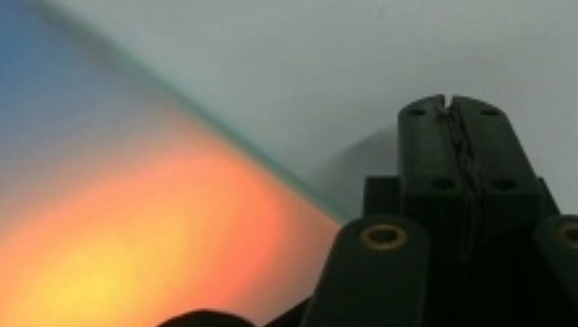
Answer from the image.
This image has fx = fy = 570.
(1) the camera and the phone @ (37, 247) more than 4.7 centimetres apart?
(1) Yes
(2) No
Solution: (1)
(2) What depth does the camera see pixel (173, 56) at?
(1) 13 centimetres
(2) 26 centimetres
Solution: (1)
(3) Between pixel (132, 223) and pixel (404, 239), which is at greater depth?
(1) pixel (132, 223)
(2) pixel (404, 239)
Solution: (1)
